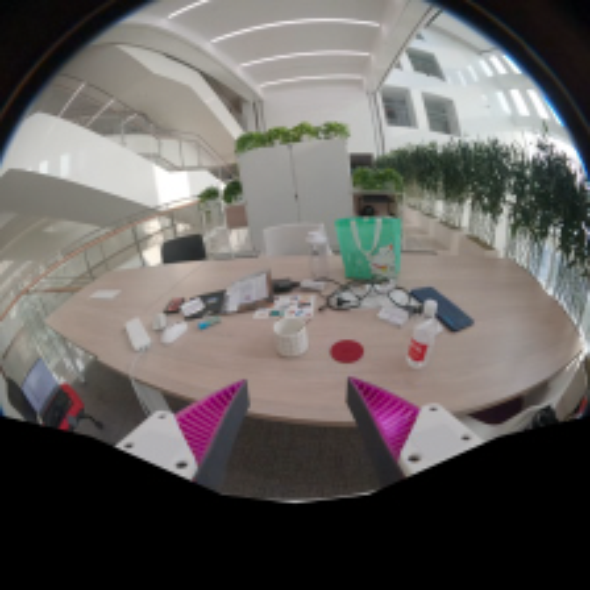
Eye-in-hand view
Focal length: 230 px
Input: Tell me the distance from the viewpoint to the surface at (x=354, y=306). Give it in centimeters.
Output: approximately 77.2 centimeters
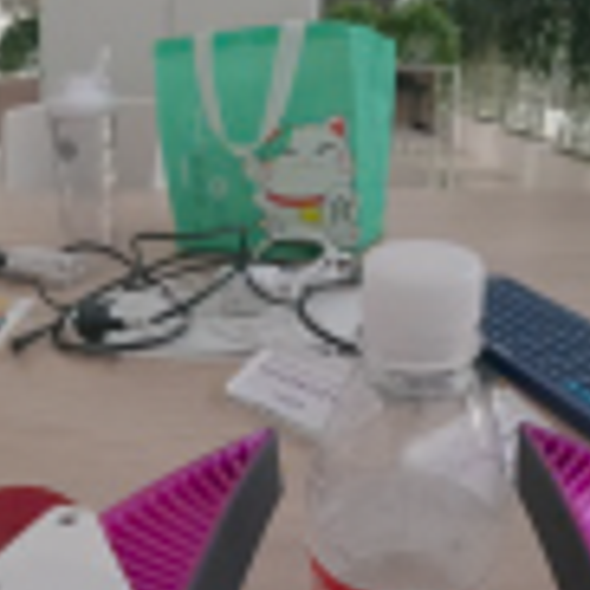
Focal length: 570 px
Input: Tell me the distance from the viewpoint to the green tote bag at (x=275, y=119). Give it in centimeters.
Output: approximately 56.7 centimeters
